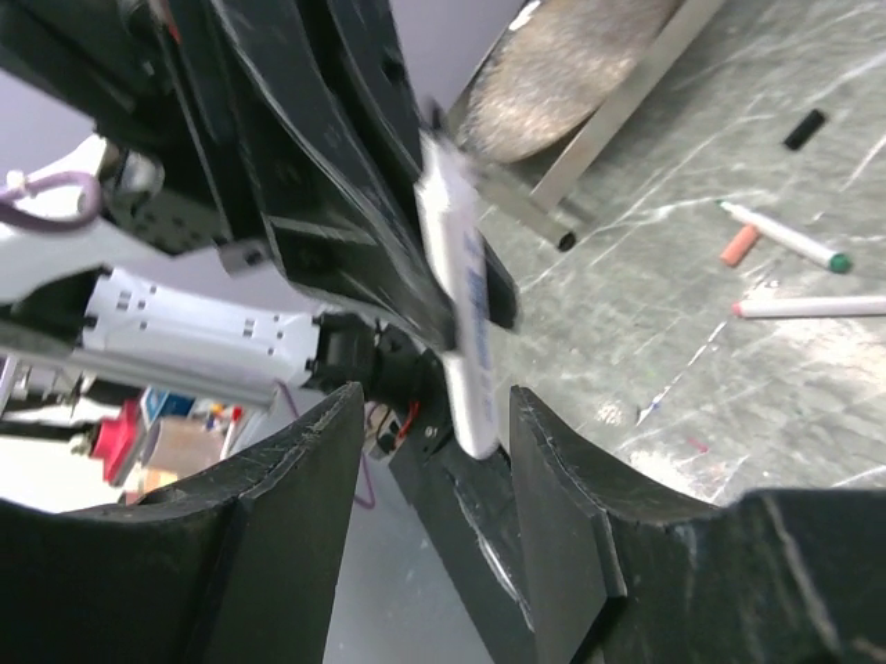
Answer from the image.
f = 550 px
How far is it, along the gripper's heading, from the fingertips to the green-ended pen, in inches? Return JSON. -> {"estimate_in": 8.8}
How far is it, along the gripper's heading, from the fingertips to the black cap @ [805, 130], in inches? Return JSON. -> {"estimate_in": 11.7}
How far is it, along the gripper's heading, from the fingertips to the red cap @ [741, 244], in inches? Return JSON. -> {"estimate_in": 9.3}
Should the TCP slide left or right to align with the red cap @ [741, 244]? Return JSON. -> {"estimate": "right"}
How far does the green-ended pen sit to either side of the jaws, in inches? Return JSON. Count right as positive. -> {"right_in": 9.6}
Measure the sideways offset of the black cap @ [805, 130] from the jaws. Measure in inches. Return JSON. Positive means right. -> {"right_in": 10.6}
